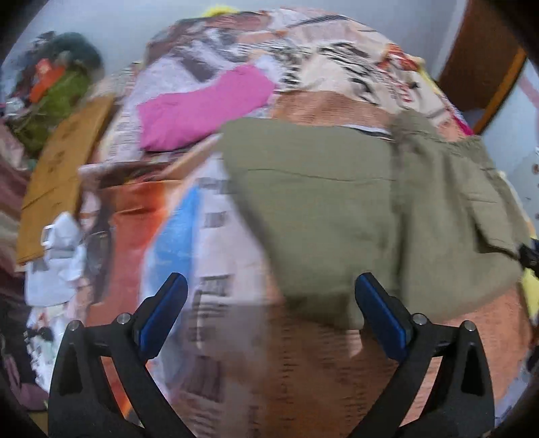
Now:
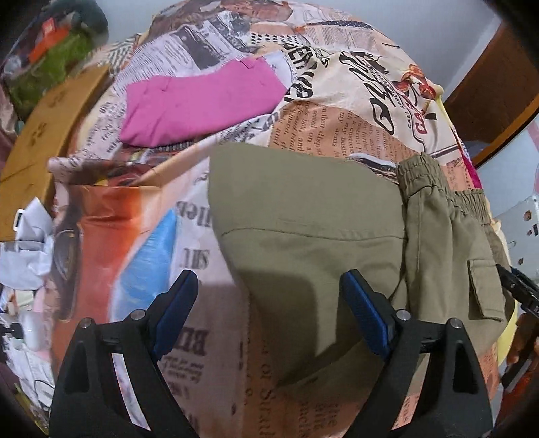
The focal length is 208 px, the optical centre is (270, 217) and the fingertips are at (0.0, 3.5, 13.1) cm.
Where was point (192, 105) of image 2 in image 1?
[197, 111]
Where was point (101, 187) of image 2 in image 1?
[128, 185]
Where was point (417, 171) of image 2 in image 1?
[401, 124]
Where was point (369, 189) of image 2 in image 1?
[358, 144]
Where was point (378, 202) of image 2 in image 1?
[367, 153]
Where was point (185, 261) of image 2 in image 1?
[205, 223]
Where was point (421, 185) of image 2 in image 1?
[406, 134]
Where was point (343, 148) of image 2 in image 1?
[332, 123]
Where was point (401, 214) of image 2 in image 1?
[390, 161]
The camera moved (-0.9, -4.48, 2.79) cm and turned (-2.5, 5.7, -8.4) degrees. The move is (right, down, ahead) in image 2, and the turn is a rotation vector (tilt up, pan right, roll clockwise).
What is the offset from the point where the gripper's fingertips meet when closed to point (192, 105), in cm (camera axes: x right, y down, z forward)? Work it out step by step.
Same point in image 1: (197, 111)
Lens distortion: significant, but it mostly cancels in the depth
Without the rotation = (197, 111) rotated by (2.5, -5.7, 8.4) degrees = (189, 83)
Disparity in y = 83 − 105 = -22 px
Pixels from centre = 83 − 217 = -134 px
Depth = (focal length × move down − pixels from centre × move ahead) / disparity = (208 × (-4.48) − (-134) × 2.79) / (-22) = (-931.84 − (-373.86)) / (-22) = -557.98 / (-22) = 25.4 cm
Right of the camera ≈ -11.4 cm
Down from the camera ≈ -16.2 cm
Offset = (right, down, depth) − fingertips = (-11.4, -16.2, 25.4) − (0.0, 3.5, 13.1) = (-11.4, -19.7, 12.3) cm
Between the fingers? no
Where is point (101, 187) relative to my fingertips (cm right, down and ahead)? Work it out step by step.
Same point in image 1: (128, 185)
Lens distortion: too large to triangulate
Estimated depth ≈ 17.1 cm
Right of the camera ≈ -18.8 cm
Down from the camera ≈ -3.3 cm
Offset = (right, down, depth) − fingertips = (-18.8, -3.3, 17.1) − (0.0, 3.5, 13.1) = (-18.8, -6.8, 4.0) cm
Between the fingers? no
